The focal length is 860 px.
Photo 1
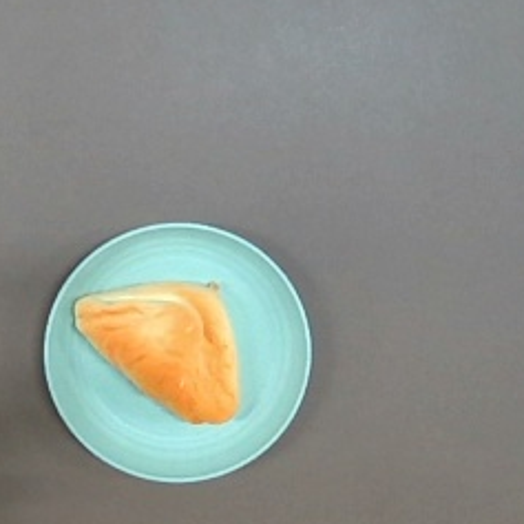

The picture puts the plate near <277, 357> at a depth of 651 mm.
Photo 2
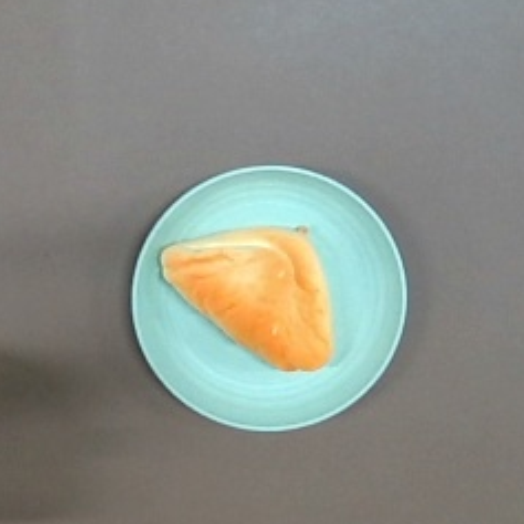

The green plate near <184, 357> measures 202 mm across.
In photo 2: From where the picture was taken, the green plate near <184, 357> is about 645 mm away.
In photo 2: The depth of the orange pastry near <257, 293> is 599 mm.
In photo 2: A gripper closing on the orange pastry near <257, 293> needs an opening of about 95 mm.
